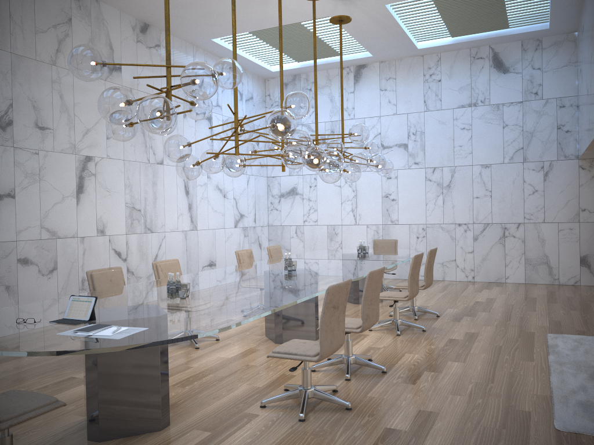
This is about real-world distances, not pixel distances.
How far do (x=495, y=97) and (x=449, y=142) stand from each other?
1278 millimetres

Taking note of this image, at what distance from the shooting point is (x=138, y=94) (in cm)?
898

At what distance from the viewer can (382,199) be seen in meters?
11.9

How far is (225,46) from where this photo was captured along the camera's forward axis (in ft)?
34.7

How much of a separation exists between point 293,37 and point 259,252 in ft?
16.8

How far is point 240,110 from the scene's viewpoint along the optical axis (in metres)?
12.0

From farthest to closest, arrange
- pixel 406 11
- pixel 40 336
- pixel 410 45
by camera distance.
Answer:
pixel 410 45
pixel 406 11
pixel 40 336

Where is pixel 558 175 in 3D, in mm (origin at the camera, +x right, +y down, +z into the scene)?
(5247, -935, 10305)

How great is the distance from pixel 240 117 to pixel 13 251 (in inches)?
142

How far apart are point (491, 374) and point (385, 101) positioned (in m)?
8.17

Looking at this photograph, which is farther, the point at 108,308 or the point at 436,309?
the point at 436,309

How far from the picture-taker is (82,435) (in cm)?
362

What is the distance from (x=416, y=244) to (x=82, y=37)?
25.5 ft

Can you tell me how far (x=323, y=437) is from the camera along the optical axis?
351 centimetres

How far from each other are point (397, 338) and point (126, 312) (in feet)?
11.6

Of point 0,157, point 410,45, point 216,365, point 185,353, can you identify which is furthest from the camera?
point 410,45

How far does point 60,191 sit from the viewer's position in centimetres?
748

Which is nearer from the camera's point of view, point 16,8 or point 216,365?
point 216,365

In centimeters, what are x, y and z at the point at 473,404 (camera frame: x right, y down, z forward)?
(139, 143, 405)

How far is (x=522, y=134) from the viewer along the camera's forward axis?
10.6m

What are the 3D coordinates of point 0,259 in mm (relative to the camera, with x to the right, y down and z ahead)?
(-3830, 483, 6640)

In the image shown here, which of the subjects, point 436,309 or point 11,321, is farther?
point 436,309

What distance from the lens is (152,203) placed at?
9.25 meters
